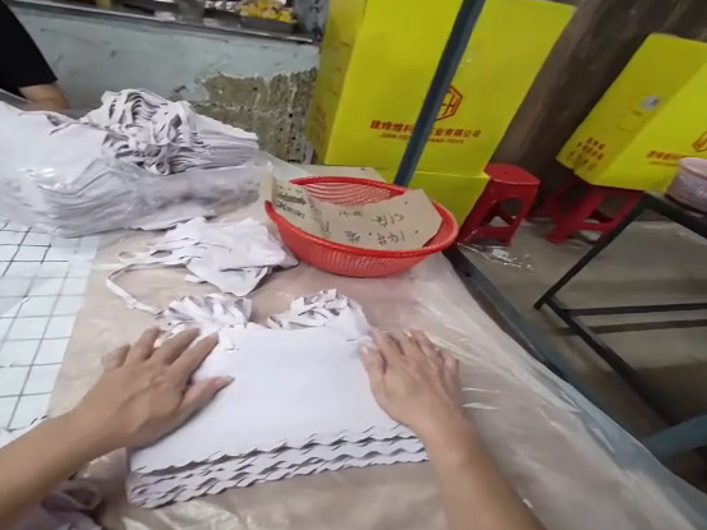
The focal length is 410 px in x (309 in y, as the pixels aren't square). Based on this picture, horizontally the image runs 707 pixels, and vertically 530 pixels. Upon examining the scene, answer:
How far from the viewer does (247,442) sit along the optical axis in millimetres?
315

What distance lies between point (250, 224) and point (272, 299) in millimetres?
225

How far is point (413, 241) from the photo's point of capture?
2.337 ft

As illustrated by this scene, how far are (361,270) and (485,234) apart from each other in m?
1.734

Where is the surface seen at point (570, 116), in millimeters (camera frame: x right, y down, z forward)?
(1046, -942, 2246)

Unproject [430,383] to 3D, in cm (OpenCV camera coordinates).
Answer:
(7.2, 14.6, 36.8)

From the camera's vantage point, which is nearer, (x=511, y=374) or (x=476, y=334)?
(x=511, y=374)

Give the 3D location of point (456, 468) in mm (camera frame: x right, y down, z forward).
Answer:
(83, 216, 304)

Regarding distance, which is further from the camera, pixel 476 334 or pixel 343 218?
pixel 343 218

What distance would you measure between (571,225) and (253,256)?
2.506 metres

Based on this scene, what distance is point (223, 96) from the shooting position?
1775 mm

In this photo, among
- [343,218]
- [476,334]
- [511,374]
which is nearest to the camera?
[511,374]

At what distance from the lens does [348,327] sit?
0.435m

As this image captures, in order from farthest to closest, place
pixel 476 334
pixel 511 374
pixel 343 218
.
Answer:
1. pixel 343 218
2. pixel 476 334
3. pixel 511 374

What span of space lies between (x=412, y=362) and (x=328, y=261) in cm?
28.8

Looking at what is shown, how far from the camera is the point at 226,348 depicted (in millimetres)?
370

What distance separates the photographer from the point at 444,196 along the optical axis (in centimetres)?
184.1

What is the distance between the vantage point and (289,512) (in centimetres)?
31.5

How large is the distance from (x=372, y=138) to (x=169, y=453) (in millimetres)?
1464

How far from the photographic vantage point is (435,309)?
60.6cm

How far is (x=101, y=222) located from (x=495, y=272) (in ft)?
6.041

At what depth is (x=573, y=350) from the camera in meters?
1.688
